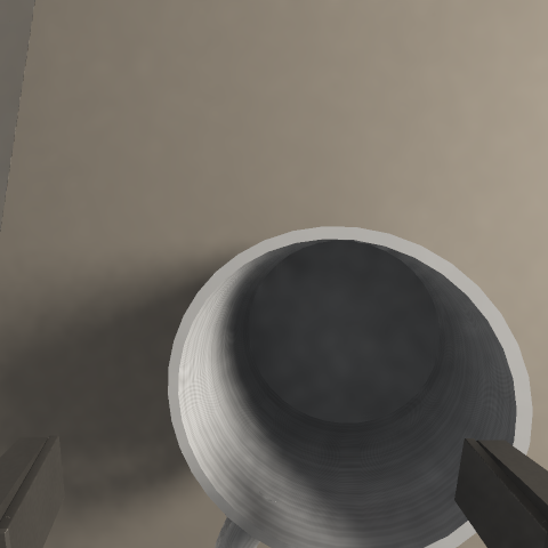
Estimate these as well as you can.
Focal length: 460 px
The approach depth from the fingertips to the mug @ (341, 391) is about 3.7 inches.
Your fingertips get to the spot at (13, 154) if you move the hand 4.6 inches left, 2.5 inches up and 6.5 inches forward.
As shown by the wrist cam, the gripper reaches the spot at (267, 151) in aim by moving up.
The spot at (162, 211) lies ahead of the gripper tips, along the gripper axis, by 5.4 inches.
